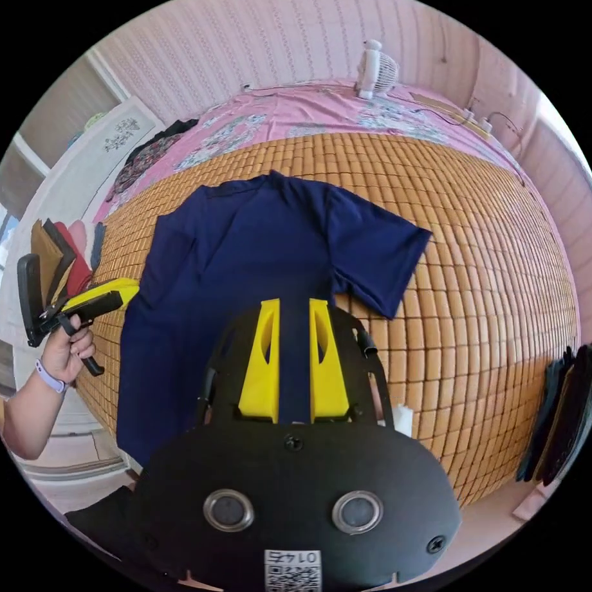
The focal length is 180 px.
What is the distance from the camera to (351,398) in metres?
0.060

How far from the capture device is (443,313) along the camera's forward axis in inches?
8.58

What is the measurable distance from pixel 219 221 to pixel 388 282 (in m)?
0.354

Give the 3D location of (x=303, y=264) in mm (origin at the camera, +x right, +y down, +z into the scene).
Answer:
(12, -49, 283)

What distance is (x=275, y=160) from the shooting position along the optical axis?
394 millimetres

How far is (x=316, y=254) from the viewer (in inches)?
11.18

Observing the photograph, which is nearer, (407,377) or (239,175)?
(407,377)

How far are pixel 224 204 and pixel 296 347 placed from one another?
349 millimetres

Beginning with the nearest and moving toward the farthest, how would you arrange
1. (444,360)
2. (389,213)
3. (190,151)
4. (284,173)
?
1. (444,360)
2. (389,213)
3. (284,173)
4. (190,151)

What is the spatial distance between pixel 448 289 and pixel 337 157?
37.2 centimetres

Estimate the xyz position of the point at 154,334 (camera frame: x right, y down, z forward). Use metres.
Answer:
(-0.298, 0.079, 0.305)

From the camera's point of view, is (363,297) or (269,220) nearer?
(363,297)

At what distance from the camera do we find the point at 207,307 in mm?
298

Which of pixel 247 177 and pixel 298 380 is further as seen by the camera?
pixel 247 177

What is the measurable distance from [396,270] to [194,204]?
0.472 meters

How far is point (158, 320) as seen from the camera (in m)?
0.313

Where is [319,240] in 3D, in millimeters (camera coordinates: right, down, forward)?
(39, -91, 290)

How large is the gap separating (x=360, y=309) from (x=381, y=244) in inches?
4.55

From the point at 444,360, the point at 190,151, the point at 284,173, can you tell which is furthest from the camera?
the point at 190,151

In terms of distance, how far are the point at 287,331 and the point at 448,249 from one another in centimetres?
30.8

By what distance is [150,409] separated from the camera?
256 mm

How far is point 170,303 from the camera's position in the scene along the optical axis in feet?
1.050

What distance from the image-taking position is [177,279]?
0.334 m
